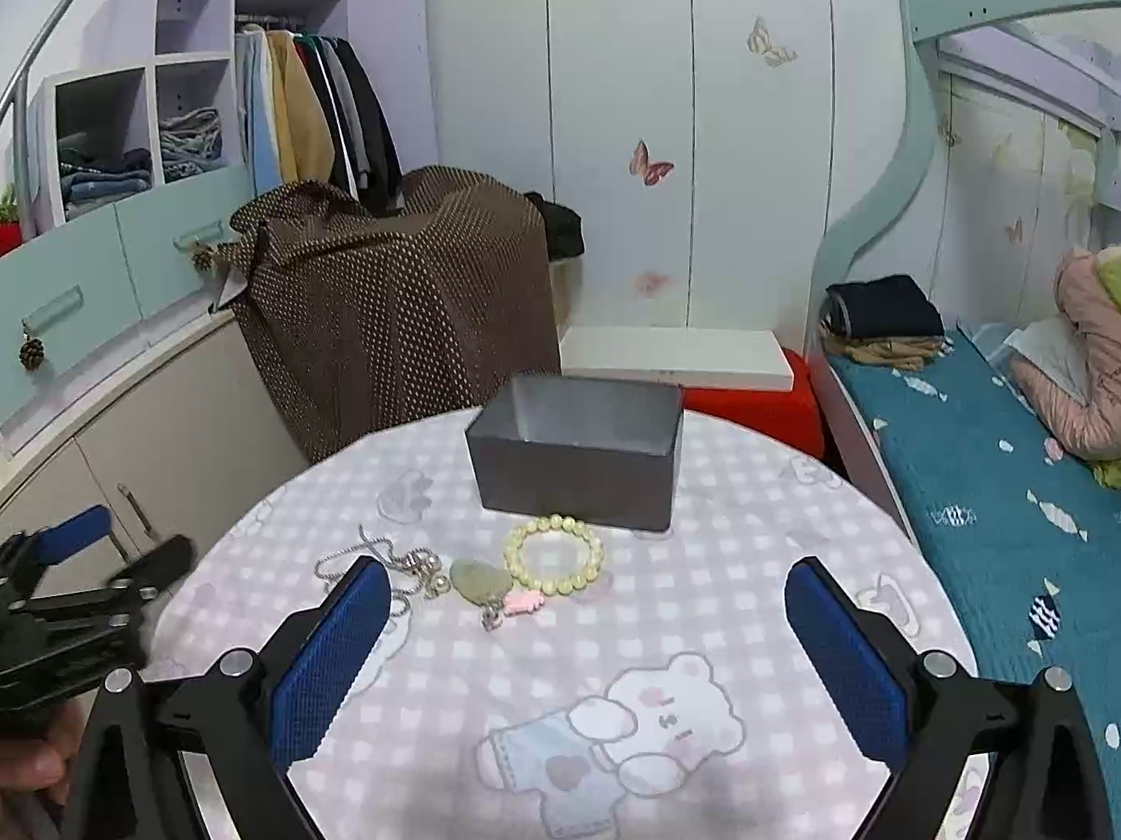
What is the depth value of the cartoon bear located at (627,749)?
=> Approximately 206 mm.
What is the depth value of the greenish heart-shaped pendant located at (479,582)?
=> Approximately 296 mm.
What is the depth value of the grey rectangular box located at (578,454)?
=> Approximately 315 mm.
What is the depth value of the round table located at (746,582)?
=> Approximately 291 mm.
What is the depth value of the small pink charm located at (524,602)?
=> Approximately 285 mm.
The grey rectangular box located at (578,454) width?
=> My estimate is 142 mm.
